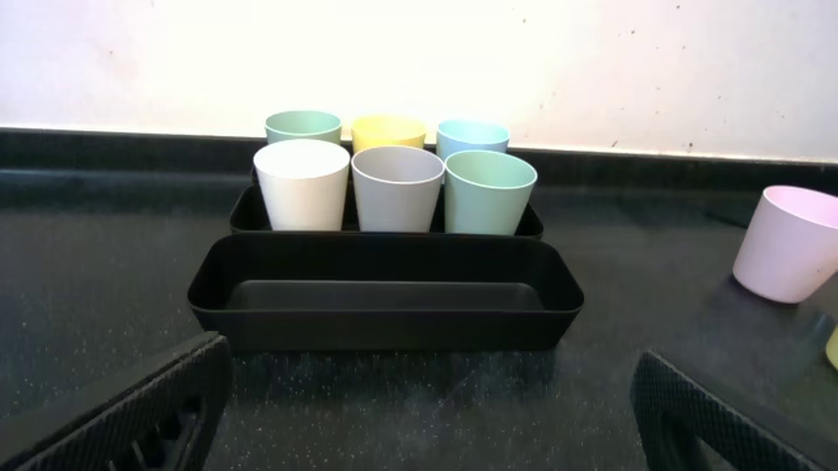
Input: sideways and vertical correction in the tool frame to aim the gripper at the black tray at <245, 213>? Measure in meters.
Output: left by 0.16 metres, then down by 0.08 metres
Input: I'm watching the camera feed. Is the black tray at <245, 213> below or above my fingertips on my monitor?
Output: above
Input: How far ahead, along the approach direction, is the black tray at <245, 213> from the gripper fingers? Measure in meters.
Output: 0.27 metres
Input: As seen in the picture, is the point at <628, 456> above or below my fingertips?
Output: below
